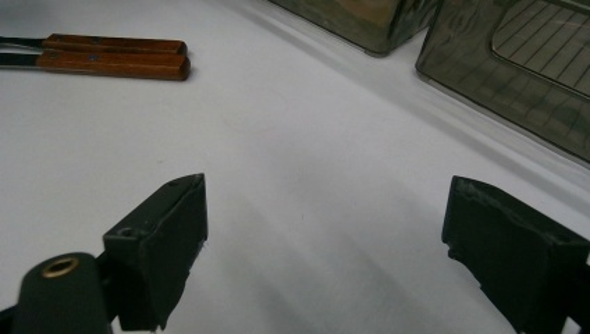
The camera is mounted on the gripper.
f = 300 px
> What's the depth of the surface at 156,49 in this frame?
195 millimeters
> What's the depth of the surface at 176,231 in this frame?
72 millimeters
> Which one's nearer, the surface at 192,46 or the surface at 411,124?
the surface at 411,124
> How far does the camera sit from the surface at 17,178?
149 millimeters
